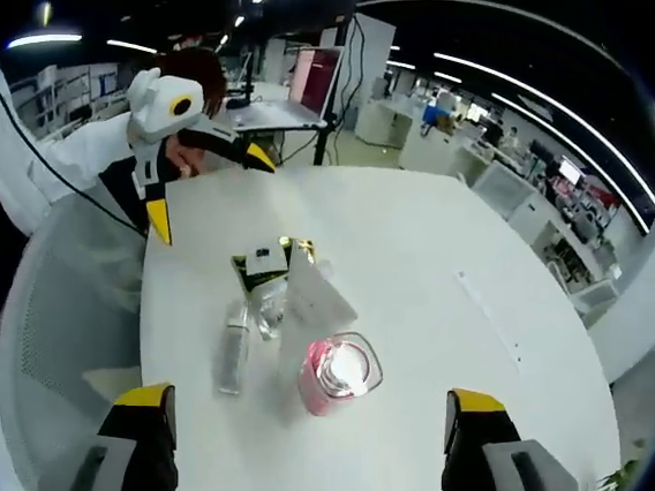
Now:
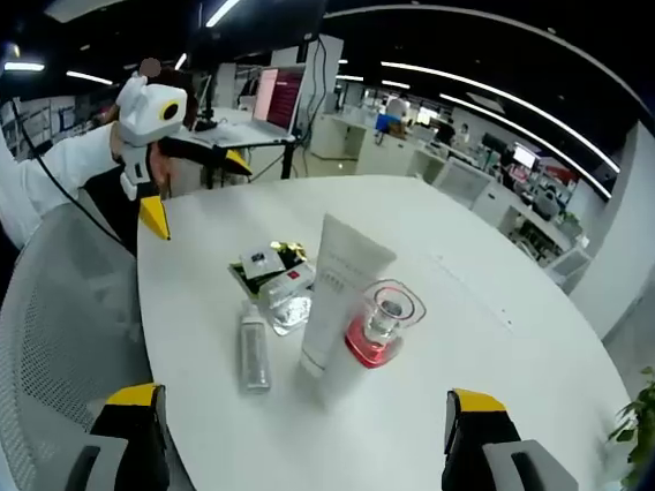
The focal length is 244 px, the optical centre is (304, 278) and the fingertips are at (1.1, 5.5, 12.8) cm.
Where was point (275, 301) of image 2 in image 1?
[266, 305]
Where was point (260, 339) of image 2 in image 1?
[241, 344]
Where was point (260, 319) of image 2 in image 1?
[246, 323]
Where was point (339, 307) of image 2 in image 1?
[302, 340]
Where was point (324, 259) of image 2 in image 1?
[292, 295]
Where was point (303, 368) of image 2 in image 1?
[278, 379]
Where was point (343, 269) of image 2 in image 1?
[307, 307]
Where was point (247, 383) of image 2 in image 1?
[220, 386]
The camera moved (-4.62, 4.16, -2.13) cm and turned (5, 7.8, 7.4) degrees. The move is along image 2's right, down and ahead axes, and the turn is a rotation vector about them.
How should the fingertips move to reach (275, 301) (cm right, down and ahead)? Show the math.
In image 1: (266, 305)
Lens distortion: small
Without the rotation = (266, 305) rotated by (-5, -7.8, -7.4) degrees = (236, 335)
Shift in x = 236 - 275 = -39 px
Pixels from centre = 236 - 304 = -68 px
Depth = (focal length × move right - pixels from centre × move ahead) / shift = (244 × (-4.62) - (-68) × (-2.13)) / (-39) = (-1127.28 - 144.84) / (-39) = -1272.12 / (-39) = 32.6 cm
Right of the camera = (x - centre x) × depth / focal length = (275 - 304) × 32.6 / 244 = -3.9 cm
Down from the camera = (y - centre y) × depth / focal length = (301 - 278) × 32.6 / 244 = 3.1 cm
From the fingertips = (right, down, depth) - fingertips = (-3.9, 3.1, 32.6) - (1.1, 5.5, 12.8) = (-5.0, -2.4, 19.8) cm
Between the fingers? no
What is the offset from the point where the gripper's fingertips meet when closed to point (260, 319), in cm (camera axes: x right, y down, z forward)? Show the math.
In image 1: (246, 323)
Lens distortion: small
Without the rotation = (246, 323) rotated by (-5, -7.8, -7.4) degrees = (216, 358)
Shift in x = 216 - 260 = -44 px
Pixels from centre = 216 - 304 = -88 px
Depth = (focal length × move right - pixels from centre × move ahead) / shift = (244 × (-4.62) - (-88) × (-2.13)) / (-44) = (-1127.28 - 187.44) / (-44) = -1314.72 / (-44) = 29.9 cm
Right of the camera ≈ -5.6 cm
Down from the camera ≈ 5.3 cm
From the fingertips = (right, down, depth) - fingertips = (-5.6, 5.3, 29.9) - (1.1, 5.5, 12.8) = (-6.7, -0.2, 17.1) cm
Between the fingers? no
